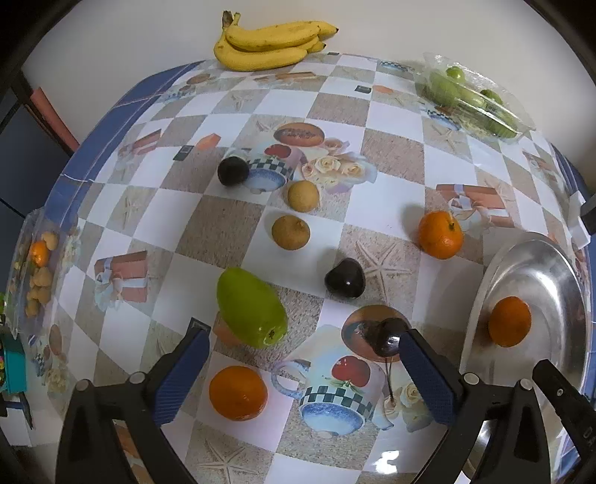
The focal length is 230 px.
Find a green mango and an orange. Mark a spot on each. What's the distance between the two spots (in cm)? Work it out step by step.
Green mango: at (251, 309), depth ≈ 12.8 cm
Orange: at (237, 390), depth ≈ 11.4 cm
Offset in the image plane ≈ 4.8 cm
Depth offset = 12.8 − 11.4 = 1.4 cm
Total distance = √(offset in the image plane² + depth offset²) = √(4.8² + 1.4²) = 5.0 cm
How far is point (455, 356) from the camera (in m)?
0.136
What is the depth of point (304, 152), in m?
0.202
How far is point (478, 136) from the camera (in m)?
0.205
